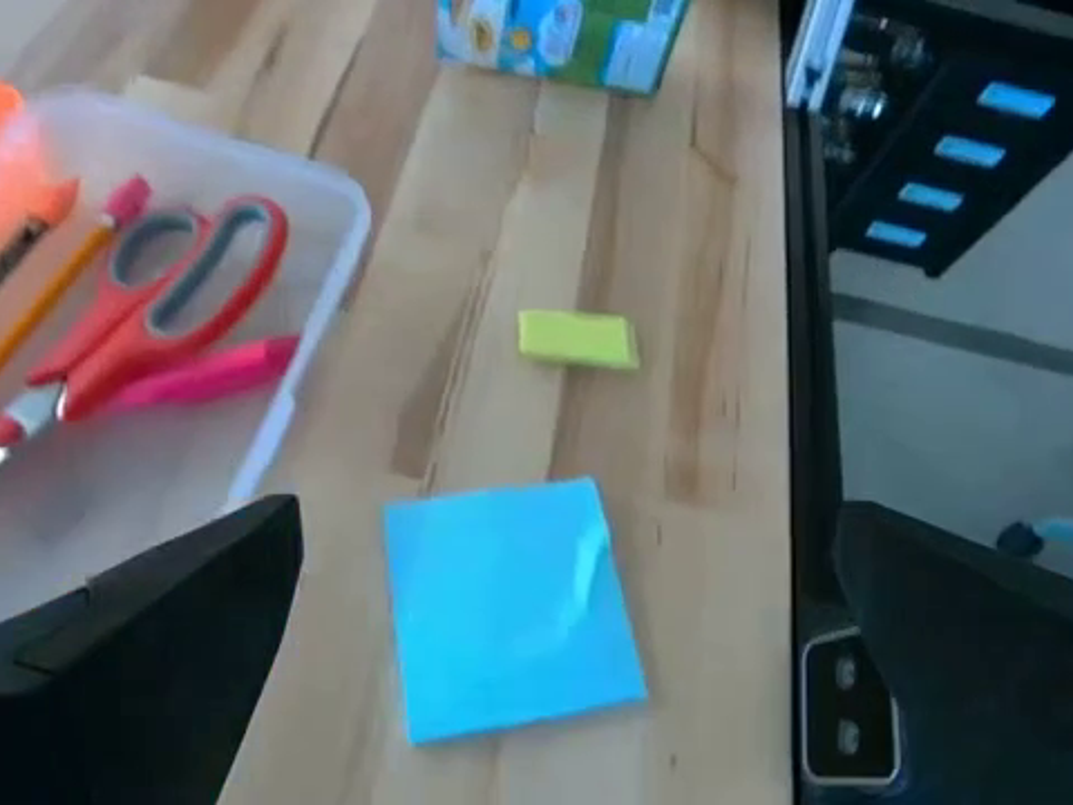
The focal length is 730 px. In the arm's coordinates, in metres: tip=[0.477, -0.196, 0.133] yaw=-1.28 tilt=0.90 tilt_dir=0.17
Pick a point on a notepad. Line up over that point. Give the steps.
Notepad: pixel (513, 609)
Where the gripper would land: (484, 697)
Error right in the image ≈ 0.008 m
Error up in the image ≈ 0.027 m
Image right, in the arm's axes = (cos(yaw), sin(yaw)) = (cos(-1.28), sin(-1.28)) = (0.287, -0.958)
Image up, in the arm's axes = (-sin(yaw), cos(yaw)) = (0.958, 0.287)
Move = error right * image right + error up * image up = 0.008 * (0.287, -0.958) + 0.027 * (0.958, 0.287) = (0.028, 0.000) m
Goal = tip + move = (0.477, -0.196) + (0.028, 0.000) = (0.505, -0.196) m
Length of the move = sqrt(0.028^2 + 0.000^2) = 0.028 m
Already lined up (within 0.02 m)? 0.028 >= 0.02, so no
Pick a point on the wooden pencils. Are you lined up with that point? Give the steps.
Wooden pencils: pixel (1, 336)
Where the gripper would land: (484, 697)
Error right in the image ≈ -0.175 m
Error up in the image ≈ 0.112 m
Image right, in the arm's axes = (cos(yaw), sin(yaw)) = (cos(-1.28), sin(-1.28)) = (0.287, -0.958)
Image up, in the arm's axes = (-sin(yaw), cos(yaw)) = (0.958, 0.287)
Move = error right * image right + error up * image up = -0.175 * (0.287, -0.958) + 0.112 * (0.958, 0.287) = (0.057, 0.200) m
Goal = tip + move = (0.477, -0.196) + (0.057, 0.200) = (0.534, 0.004) m
Length of the move = sqrt(0.057^2 + 0.200^2) = 0.208 m
Lined up (within 0.02 m)? 0.208 >= 0.02, so no
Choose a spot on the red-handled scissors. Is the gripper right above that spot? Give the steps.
Red-handled scissors: pixel (135, 282)
Where the gripper would land: (484, 697)
Error right in the image ≈ -0.135 m
Error up in the image ≈ 0.138 m
Image right, in the arm's axes = (cos(yaw), sin(yaw)) = (cos(-1.28), sin(-1.28)) = (0.287, -0.958)
Image up, in the arm's axes = (-sin(yaw), cos(yaw)) = (0.958, 0.287)
Move = error right * image right + error up * image up = -0.135 * (0.287, -0.958) + 0.138 * (0.958, 0.287) = (0.093, 0.169) m
Goal = tip + move = (0.477, -0.196) + (0.093, 0.169) = (0.570, -0.027) m
Length of the move = sqrt(0.093^2 + 0.169^2) = 0.193 m
Lined up (within 0.02 m)? 0.193 >= 0.02, so no
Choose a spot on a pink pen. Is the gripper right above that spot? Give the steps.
Pink pen: pixel (193, 383)
Where the gripper would land: (484, 697)
Error right in the image ≈ -0.105 m
Error up in the image ≈ 0.096 m
Image right, in the arm's axes = (cos(yaw), sin(yaw)) = (cos(-1.28), sin(-1.28)) = (0.287, -0.958)
Image up, in the arm's axes = (-sin(yaw), cos(yaw)) = (0.958, 0.287)
Move = error right * image right + error up * image up = -0.105 * (0.287, -0.958) + 0.096 * (0.958, 0.287) = (0.062, 0.128) m
Goal = tip + move = (0.477, -0.196) + (0.062, 0.128) = (0.539, -0.068) m
Length of the move = sqrt(0.062^2 + 0.128^2) = 0.142 m
Lined up (within 0.02 m)? 0.142 >= 0.02, so no
